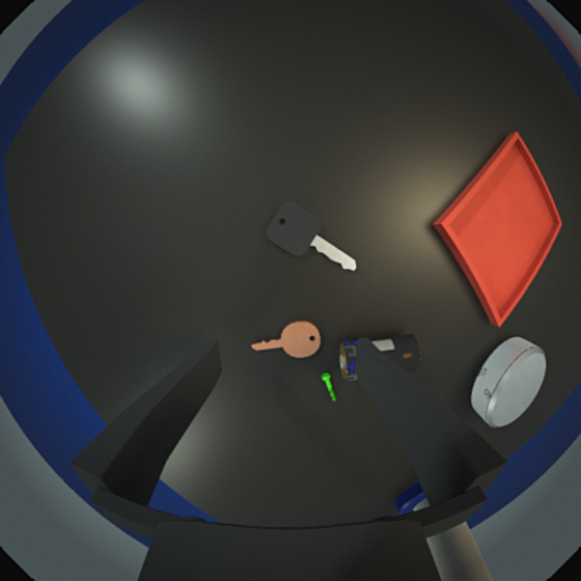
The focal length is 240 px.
Find the depth of the battery seen at (391,347). Give it in centimeters. -> 13.8 centimeters
Estimate how far the key seen at (295,339) lies from the tray seen at (502,227) in the physical scene. Give it in centimeters. -> 18.9 centimeters
what depth is the surface at (147,128) at
Give it in centimeters. -> 13.3 centimeters
What's the camera's distance to the surface at (59,433) in centimeters? -> 123.0 centimeters
From where this photo was taken, how far away is the tray seen at (502,227) in centimeters? -> 13.6 centimeters
